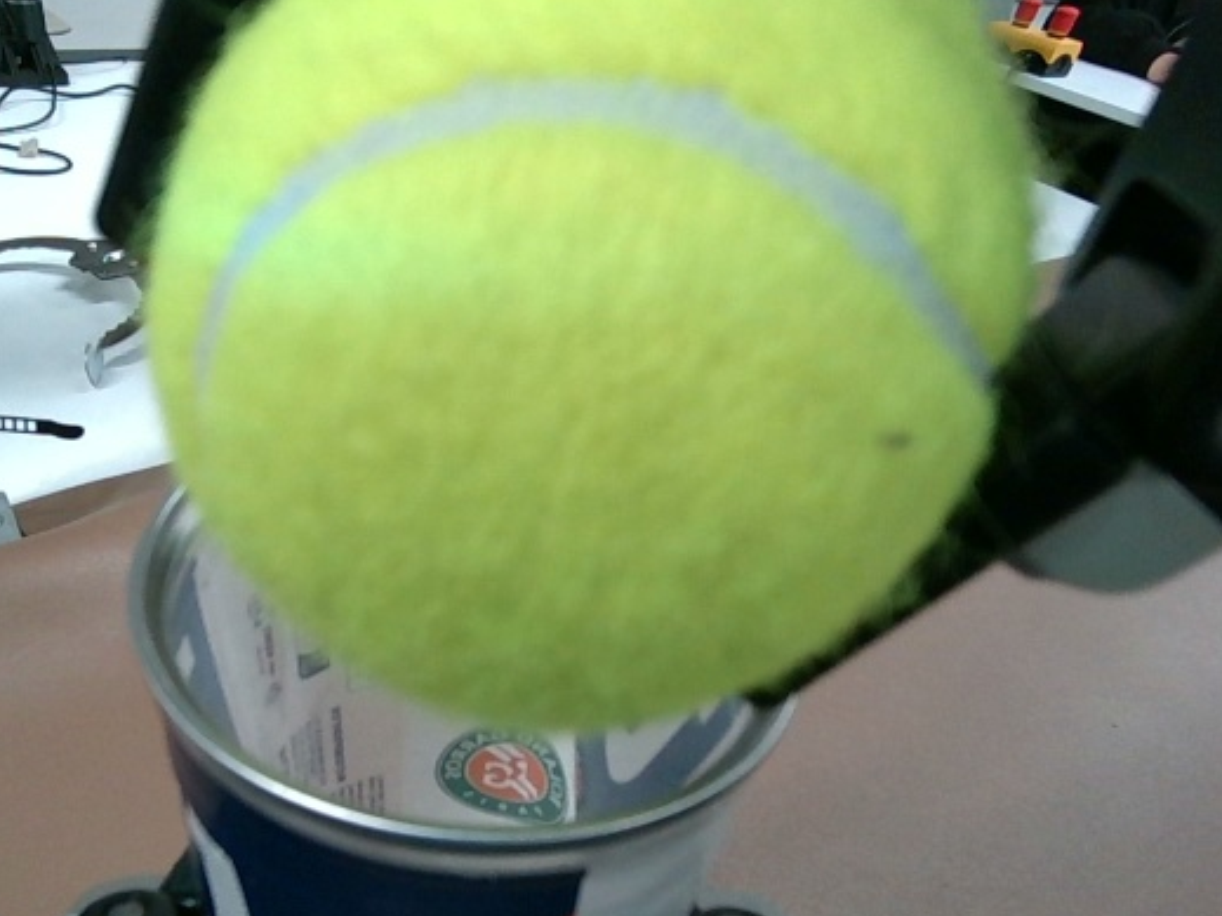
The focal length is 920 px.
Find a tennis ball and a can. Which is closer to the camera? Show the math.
Tennis ball: pixel (587, 293), depth ≈ 5.9 cm
Can: pixel (446, 893), depth ≈ 8.4 cm
Compare the depths: 5.9 < 8.4
Answer: tennis ball
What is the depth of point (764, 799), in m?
0.339
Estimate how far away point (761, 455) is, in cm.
6.4
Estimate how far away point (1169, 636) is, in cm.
44.3
